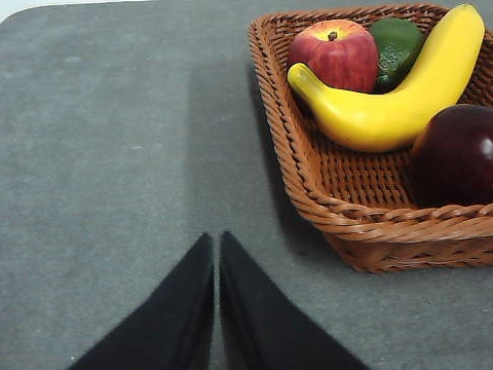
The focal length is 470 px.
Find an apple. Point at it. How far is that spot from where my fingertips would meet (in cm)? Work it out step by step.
Where the fingertips would meet: at (221, 246), depth ~ 12.3 cm
Apple: at (338, 48), depth ~ 33.6 cm
Ahead = object depth - fingertip depth = 33.6 - 12.3 = 21.3 cm
Right of the fingertips ~ 8.6 cm
Down from the fingertips ~ -9.1 cm
Total distance = sqrt(ahead**2 + right**2 + down**2) = sqrt(21.3**2 + 8.6**2 + (-9.1)**2) = 24.7 cm
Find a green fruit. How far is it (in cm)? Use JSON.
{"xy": [397, 36], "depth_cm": 38.2}
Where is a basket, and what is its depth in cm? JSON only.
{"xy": [364, 216], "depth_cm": 20.9}
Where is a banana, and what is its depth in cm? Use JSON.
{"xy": [364, 122], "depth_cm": 30.0}
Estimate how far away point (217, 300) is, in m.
0.243
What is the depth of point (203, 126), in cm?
39.2
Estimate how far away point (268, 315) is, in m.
0.082
